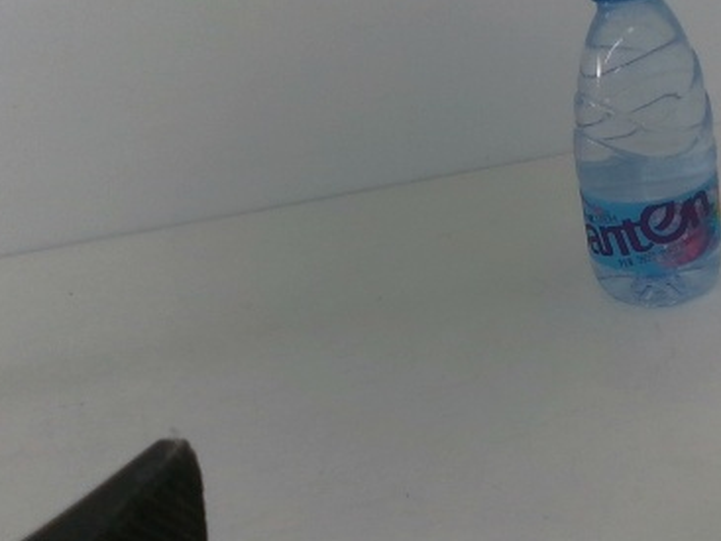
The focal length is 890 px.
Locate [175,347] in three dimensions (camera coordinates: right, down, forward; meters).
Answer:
(-0.104, 0.043, 0.512)

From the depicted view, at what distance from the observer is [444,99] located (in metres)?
0.61

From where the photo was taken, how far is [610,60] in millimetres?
379

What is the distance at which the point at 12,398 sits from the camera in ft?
1.65

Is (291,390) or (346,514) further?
(291,390)

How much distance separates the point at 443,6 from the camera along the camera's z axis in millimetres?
578

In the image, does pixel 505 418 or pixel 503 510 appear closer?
pixel 503 510

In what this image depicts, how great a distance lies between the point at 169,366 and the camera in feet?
1.62

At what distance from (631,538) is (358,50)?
0.39m

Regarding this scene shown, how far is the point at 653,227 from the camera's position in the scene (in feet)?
1.32

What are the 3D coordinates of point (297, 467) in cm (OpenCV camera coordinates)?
(-2.8, 8.7, 39.7)

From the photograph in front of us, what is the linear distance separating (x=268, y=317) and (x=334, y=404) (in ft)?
0.34

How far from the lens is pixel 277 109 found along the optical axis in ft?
2.07

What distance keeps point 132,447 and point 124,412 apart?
0.03m

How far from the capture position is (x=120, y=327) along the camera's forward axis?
0.55m

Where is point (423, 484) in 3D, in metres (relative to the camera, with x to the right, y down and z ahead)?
(0.026, 0.089, 0.368)

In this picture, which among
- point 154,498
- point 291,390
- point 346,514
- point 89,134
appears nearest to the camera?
point 154,498

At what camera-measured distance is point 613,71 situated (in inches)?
14.94

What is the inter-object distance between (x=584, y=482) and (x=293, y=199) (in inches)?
14.79

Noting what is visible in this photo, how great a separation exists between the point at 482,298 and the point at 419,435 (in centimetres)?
11.1

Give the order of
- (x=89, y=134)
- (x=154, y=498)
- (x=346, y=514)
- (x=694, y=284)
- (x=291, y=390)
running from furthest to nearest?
(x=89, y=134)
(x=291, y=390)
(x=694, y=284)
(x=346, y=514)
(x=154, y=498)

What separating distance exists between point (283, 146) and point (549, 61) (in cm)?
19.6
